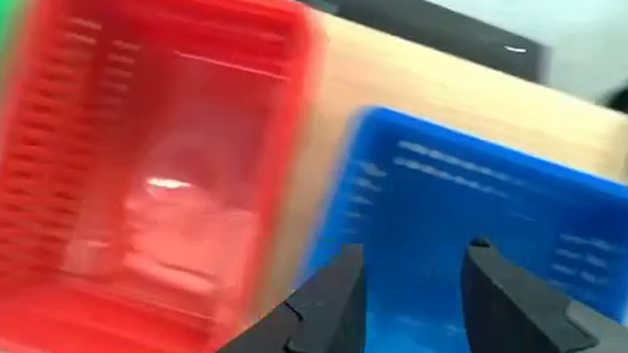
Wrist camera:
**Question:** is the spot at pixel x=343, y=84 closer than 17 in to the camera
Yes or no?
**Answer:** Yes.

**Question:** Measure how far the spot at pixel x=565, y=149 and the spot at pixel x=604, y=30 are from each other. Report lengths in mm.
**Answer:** 1135

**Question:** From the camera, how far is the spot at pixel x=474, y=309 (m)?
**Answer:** 0.091

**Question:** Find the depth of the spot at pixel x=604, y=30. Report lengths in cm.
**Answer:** 116.7

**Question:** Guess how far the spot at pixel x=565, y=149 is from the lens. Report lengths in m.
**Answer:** 0.290

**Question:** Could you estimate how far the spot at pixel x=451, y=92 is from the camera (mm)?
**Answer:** 289

